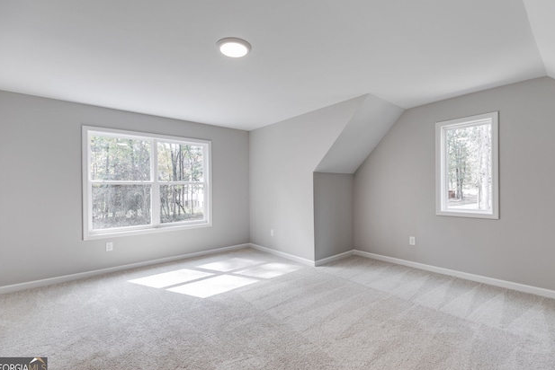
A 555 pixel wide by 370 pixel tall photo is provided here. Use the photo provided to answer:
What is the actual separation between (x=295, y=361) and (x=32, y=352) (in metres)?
1.95

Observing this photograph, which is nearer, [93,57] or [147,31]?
[147,31]

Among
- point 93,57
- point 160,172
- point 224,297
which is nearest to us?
point 93,57

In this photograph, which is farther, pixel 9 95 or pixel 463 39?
pixel 9 95

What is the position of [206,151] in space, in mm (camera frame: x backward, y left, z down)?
(-4786, 1296, -615)

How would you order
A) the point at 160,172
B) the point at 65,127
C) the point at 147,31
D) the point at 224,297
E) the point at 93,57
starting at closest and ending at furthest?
the point at 147,31 → the point at 93,57 → the point at 224,297 → the point at 65,127 → the point at 160,172

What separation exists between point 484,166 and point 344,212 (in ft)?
6.66

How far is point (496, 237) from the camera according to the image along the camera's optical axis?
3.15 m

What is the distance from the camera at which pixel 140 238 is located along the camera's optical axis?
404 centimetres

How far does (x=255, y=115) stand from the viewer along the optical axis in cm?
421

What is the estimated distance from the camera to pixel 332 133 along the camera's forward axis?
3.72 m

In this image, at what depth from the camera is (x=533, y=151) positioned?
2890 millimetres

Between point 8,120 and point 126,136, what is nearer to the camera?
point 8,120

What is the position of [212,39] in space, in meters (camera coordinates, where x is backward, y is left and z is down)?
(-2.06, 0.51, -1.15)

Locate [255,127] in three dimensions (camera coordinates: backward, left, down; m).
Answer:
(-5.04, 0.42, -1.10)

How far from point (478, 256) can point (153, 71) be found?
4.32m

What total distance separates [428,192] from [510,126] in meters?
1.19

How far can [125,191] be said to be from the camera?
157 inches

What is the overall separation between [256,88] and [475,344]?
3143 millimetres

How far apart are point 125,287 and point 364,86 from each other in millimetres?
3757

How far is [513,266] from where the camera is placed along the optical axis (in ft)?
9.94

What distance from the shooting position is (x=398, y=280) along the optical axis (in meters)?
3.38

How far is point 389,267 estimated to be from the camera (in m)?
3.94
